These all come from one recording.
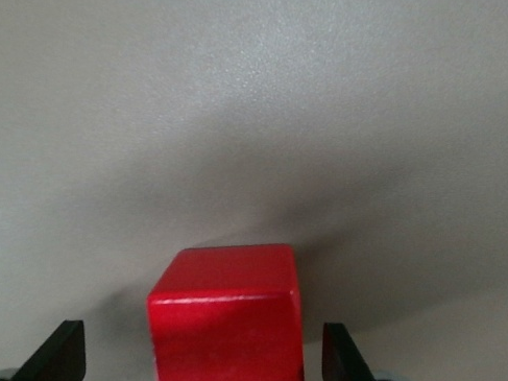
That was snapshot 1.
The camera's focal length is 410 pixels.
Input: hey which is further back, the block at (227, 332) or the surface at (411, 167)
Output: Between the block at (227, 332) and the surface at (411, 167), the object deeper in the scene is the surface at (411, 167).
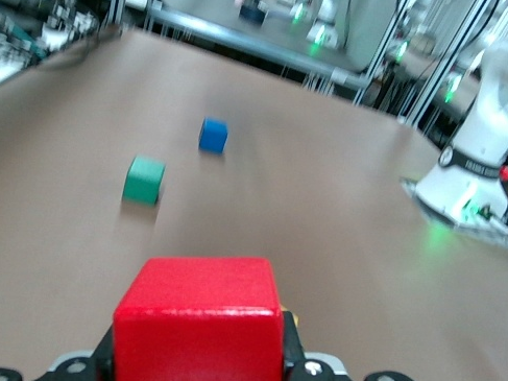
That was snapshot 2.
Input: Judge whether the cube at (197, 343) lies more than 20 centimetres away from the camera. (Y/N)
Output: N
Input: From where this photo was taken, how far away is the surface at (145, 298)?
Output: In camera coordinates, the surface at (145, 298) has a depth of 11.9 centimetres.
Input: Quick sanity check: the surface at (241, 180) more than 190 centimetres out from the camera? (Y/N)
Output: N
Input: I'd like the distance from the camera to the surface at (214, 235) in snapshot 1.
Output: The estimated depth of the surface at (214, 235) in snapshot 1 from the camera is 17.0 centimetres.
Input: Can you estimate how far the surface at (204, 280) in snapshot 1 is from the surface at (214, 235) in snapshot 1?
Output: The surface at (214, 235) in snapshot 1 and the surface at (204, 280) in snapshot 1 sit about 3.8 centimetres from each other.
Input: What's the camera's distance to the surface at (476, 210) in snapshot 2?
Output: The distance from the camera to the surface at (476, 210) in snapshot 2 is 93.5 centimetres.
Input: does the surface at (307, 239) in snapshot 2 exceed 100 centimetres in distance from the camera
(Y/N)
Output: N
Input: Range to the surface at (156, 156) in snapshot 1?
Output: The range from the camera to the surface at (156, 156) in snapshot 1 is 16.5 centimetres.
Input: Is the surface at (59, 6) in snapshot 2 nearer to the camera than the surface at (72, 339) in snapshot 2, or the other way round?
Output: Between the surface at (72, 339) in snapshot 2 and the surface at (59, 6) in snapshot 2, the lens is nearest to the surface at (72, 339) in snapshot 2.
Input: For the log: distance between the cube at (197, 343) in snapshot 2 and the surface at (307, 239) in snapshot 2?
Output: A straight line from the cube at (197, 343) in snapshot 2 to the surface at (307, 239) in snapshot 2 would be 58.5 centimetres long.
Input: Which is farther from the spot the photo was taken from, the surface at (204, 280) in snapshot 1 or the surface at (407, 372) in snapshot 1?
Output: Comparing how far the surface at (204, 280) in snapshot 1 and the surface at (407, 372) in snapshot 1 are from the camera, the farther is the surface at (407, 372) in snapshot 1.
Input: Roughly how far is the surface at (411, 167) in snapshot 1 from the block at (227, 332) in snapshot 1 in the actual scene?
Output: Straight-line distance, the surface at (411, 167) in snapshot 1 to the block at (227, 332) in snapshot 1: 9.5 centimetres.
